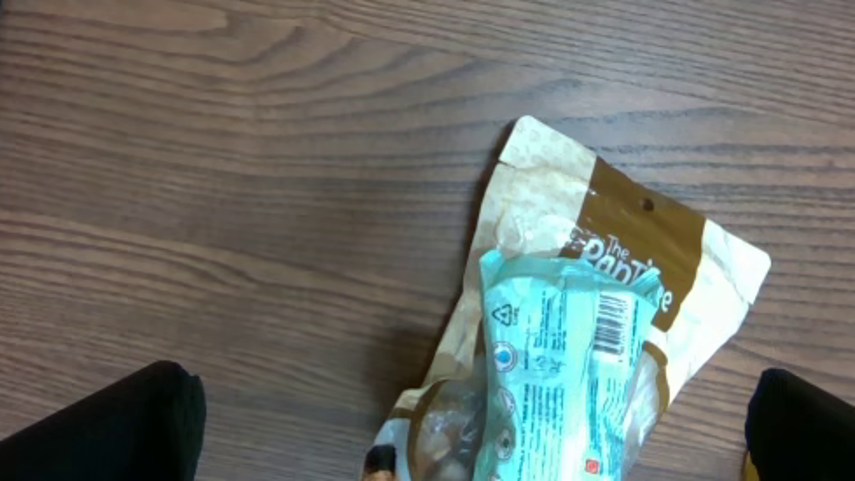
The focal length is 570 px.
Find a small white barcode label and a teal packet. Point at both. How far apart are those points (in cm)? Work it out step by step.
Small white barcode label: at (612, 319), depth ≈ 24.3 cm
Teal packet: at (565, 317), depth ≈ 24.3 cm
Gap across the image ≈ 2.0 cm
Depth gap = 24.3 − 24.3 = 0.0 cm
Distance = √(gap across the image² + depth gap²) = √(2.0² + 0.0²) = 2.0 cm
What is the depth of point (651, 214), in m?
0.278
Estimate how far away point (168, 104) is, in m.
0.296
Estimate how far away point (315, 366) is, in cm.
29.7
